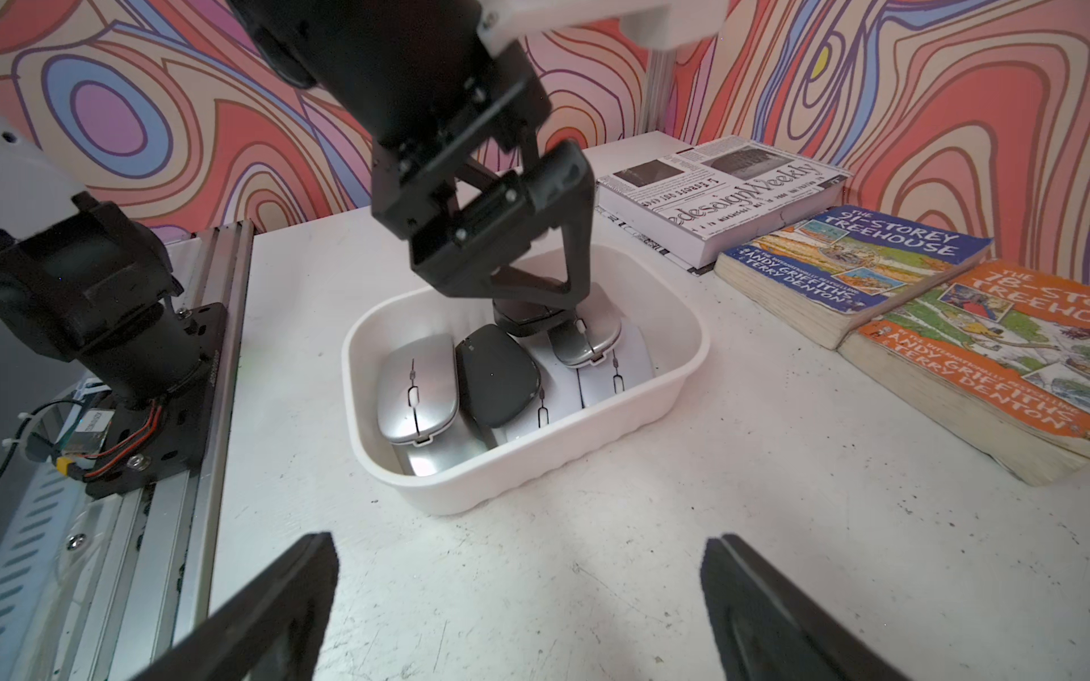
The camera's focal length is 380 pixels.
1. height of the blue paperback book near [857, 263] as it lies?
Around 39 millimetres
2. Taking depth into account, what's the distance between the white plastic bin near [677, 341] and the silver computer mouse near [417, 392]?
Around 204 millimetres
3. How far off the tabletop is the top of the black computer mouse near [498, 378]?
Around 43 millimetres
